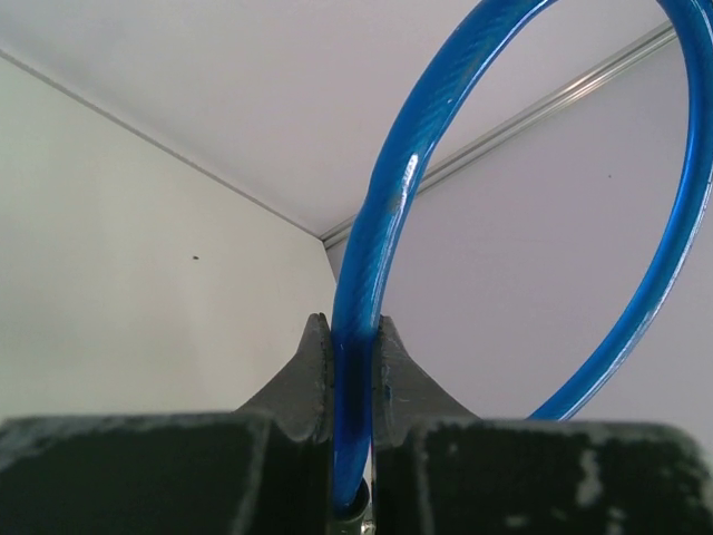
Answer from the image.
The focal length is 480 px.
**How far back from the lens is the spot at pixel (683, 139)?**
31.7 inches.

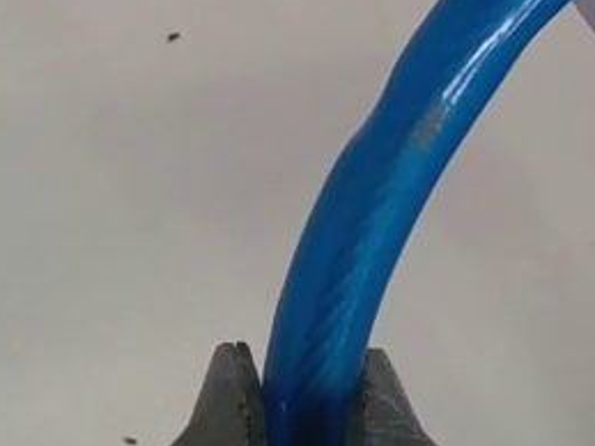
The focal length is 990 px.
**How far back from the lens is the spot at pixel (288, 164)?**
23.4 inches.

